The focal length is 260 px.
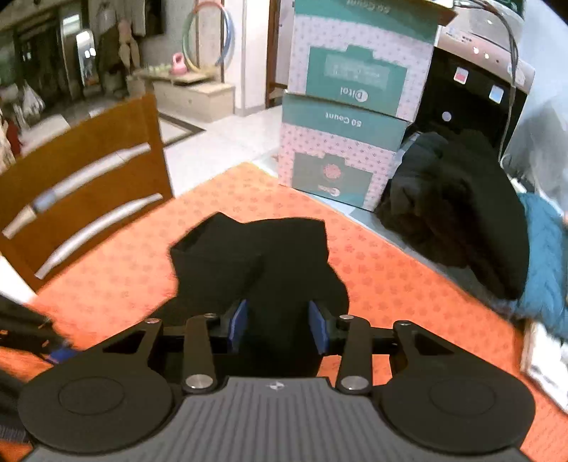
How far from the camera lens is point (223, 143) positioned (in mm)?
2106

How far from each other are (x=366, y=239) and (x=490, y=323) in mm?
212

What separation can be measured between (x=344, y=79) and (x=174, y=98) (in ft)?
10.204

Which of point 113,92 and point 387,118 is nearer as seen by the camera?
point 387,118

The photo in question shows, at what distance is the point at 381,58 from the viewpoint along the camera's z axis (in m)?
0.223

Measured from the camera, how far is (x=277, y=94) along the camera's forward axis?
10.176 feet

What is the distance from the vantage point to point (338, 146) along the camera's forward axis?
326mm

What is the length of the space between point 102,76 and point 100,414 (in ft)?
16.920

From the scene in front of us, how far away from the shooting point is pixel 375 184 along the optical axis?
13.61 inches

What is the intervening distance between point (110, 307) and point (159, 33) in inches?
164.73

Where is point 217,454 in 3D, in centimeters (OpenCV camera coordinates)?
(-1.0, 3.7, 3.5)

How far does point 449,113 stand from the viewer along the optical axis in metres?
0.556

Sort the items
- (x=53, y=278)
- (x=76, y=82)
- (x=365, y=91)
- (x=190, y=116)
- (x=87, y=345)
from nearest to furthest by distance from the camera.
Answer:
1. (x=87, y=345)
2. (x=365, y=91)
3. (x=53, y=278)
4. (x=190, y=116)
5. (x=76, y=82)

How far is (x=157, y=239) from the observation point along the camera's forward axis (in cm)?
31.8

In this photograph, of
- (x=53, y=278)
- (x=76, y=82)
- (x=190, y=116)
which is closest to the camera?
(x=53, y=278)

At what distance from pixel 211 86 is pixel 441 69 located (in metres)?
2.503

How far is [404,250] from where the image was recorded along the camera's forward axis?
330mm

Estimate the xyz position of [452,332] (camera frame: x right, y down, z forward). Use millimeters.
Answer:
(206, 104, 247)

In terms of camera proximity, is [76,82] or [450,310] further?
[76,82]

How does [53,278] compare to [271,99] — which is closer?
[53,278]

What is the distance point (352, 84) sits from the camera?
25.8 centimetres

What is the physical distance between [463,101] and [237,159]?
5.384 ft

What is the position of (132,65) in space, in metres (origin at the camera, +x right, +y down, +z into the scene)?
(-2.369, -2.928, 3.197)
